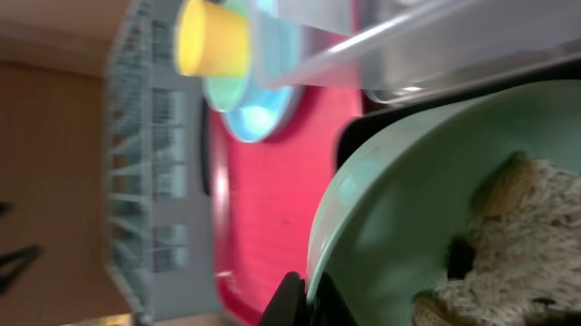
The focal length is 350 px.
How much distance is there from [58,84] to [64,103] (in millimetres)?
51

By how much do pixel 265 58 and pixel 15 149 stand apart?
90.1 cm

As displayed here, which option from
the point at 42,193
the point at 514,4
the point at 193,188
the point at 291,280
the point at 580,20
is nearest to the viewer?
the point at 291,280

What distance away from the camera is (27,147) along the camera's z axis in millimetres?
854

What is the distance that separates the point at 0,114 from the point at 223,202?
701 millimetres

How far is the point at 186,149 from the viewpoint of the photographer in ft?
1.62

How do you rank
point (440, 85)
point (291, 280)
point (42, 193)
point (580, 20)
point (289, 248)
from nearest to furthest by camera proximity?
point (291, 280), point (580, 20), point (440, 85), point (289, 248), point (42, 193)

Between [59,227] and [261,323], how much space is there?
97.6 cm

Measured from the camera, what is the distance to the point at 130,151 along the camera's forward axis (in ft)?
2.39

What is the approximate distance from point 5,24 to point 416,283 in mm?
918

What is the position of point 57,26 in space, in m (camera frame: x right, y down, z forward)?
(-0.485, -0.285, 0.742)

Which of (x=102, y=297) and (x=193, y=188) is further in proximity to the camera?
(x=102, y=297)

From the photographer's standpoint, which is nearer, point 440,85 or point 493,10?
point 493,10

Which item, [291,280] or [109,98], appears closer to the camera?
[291,280]

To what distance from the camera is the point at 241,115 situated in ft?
1.42

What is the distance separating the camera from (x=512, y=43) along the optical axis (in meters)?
0.17

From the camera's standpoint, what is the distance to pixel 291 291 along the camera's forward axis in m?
0.08

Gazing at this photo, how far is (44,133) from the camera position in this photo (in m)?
0.87

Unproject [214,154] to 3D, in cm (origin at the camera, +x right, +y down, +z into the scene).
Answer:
(-10.7, -1.1, 50.0)

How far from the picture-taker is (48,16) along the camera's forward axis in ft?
2.33

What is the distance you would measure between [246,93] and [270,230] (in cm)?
15.3

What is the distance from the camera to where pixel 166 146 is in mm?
485

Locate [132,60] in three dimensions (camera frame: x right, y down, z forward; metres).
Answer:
(-0.307, -0.200, 0.691)
